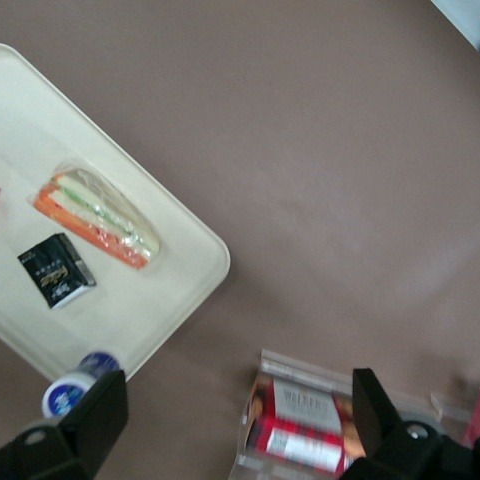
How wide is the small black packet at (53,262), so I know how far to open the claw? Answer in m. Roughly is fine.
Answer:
About 0.06 m.
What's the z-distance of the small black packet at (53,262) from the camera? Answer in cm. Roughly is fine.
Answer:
Maybe 44 cm.
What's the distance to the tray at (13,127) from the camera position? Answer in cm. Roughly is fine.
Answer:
45 cm.
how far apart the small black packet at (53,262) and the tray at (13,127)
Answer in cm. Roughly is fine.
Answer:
Around 17 cm, point to point.
